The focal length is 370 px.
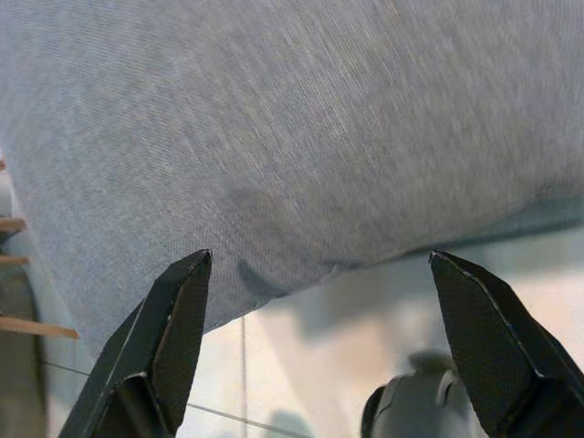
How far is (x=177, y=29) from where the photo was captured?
0.465 feet

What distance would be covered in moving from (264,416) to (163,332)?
0.680 m

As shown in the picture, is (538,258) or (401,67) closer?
(401,67)

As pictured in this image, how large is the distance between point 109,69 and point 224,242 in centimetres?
9.1

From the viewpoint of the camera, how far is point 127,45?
0.155 metres

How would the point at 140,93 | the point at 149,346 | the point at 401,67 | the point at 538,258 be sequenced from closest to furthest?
the point at 149,346
the point at 401,67
the point at 140,93
the point at 538,258

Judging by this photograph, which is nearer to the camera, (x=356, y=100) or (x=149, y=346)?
(x=149, y=346)

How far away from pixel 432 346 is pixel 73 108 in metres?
0.530

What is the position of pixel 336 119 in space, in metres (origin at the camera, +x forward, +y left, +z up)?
(0.116, -0.013, 0.030)

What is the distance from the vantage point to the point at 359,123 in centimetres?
11.4

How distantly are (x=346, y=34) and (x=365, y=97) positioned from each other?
0.020 meters

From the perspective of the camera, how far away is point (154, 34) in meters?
0.147

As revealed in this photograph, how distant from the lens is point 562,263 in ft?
1.574

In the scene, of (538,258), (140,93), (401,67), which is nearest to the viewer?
(401,67)

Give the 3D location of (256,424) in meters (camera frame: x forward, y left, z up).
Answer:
(0.681, 0.068, -0.383)

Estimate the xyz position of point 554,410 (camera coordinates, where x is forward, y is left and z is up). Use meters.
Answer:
(0.069, -0.048, -0.036)

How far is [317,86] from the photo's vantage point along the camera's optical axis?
0.117 meters

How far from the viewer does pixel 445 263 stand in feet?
0.346

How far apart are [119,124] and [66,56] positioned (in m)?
0.050

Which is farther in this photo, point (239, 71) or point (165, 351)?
point (239, 71)

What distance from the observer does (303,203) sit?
131 millimetres

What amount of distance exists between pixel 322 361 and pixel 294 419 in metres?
0.118

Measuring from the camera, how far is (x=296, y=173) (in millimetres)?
127
